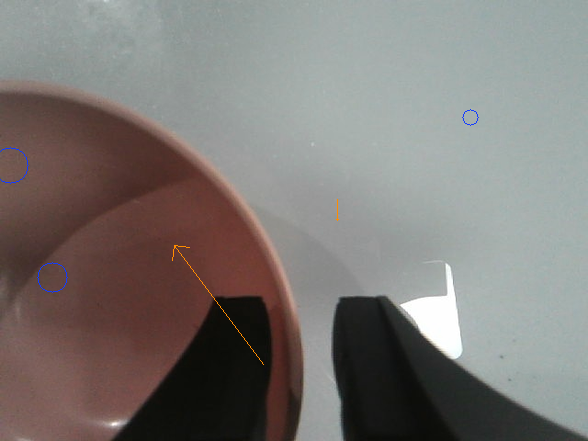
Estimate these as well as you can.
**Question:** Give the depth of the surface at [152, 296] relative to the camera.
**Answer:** 161 mm

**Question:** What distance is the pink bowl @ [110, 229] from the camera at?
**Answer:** 158 mm

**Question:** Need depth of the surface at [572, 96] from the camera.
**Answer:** 167 mm

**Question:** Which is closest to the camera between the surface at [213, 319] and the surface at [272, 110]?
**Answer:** The surface at [213, 319]

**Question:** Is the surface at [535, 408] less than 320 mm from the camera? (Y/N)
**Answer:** Y

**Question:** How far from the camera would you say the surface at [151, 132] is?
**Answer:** 152 mm

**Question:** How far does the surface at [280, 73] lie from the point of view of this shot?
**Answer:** 168 mm

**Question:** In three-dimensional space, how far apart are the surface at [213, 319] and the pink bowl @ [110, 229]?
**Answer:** 78 mm

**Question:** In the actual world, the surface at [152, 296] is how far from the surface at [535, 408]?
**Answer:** 150 mm

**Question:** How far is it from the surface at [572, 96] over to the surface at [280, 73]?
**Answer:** 107 mm

